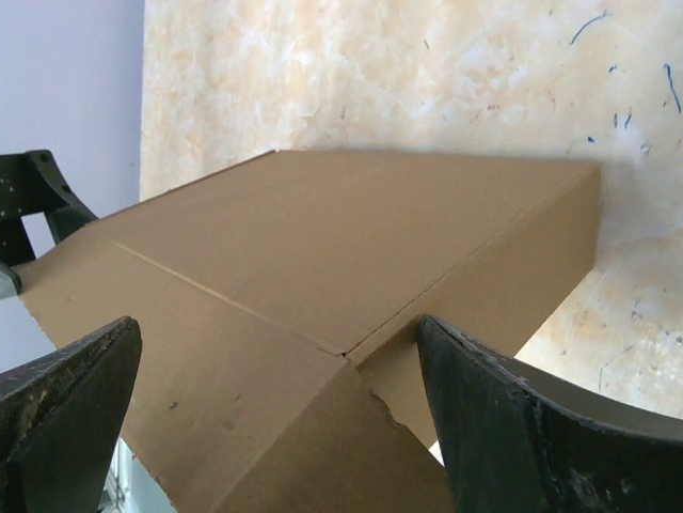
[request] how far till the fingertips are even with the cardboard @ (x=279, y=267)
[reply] 0.041 metres
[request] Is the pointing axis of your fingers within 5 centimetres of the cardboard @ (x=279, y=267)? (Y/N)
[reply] Y
